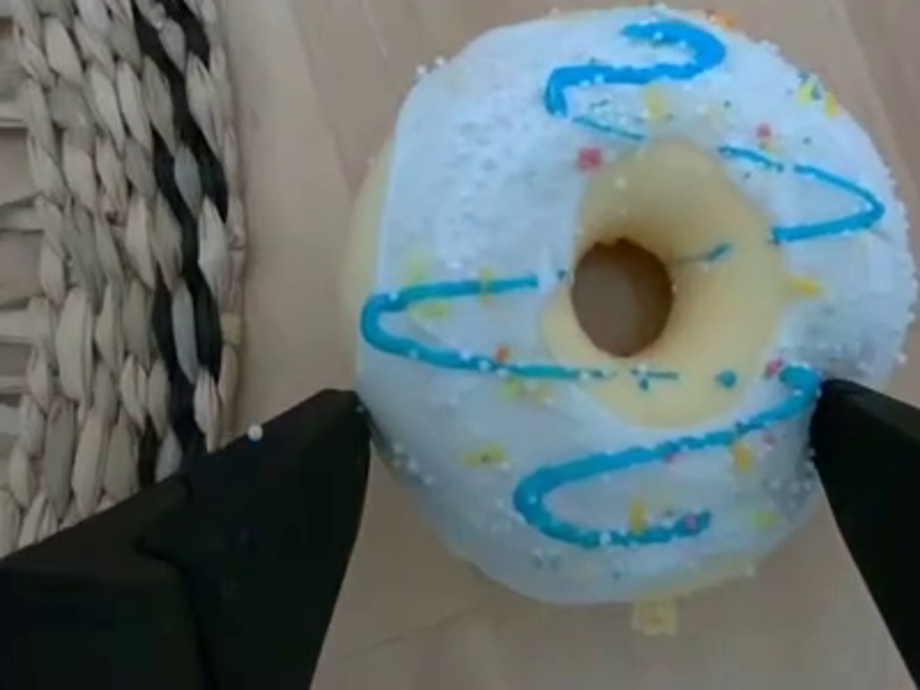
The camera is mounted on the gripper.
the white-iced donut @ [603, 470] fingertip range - 2.1 centimetres
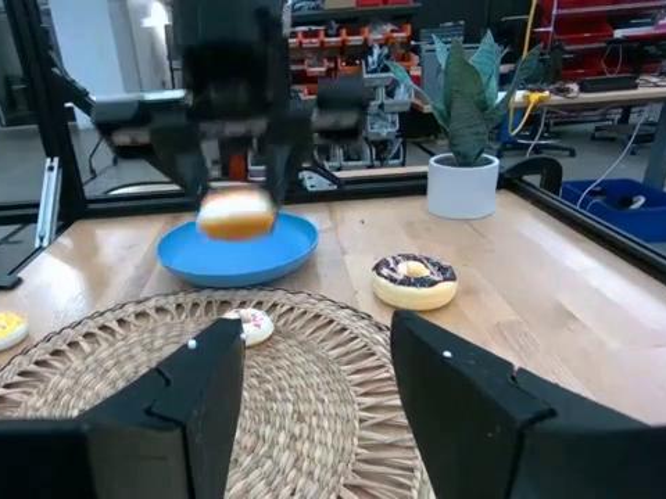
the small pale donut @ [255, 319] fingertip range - 28.9 centimetres
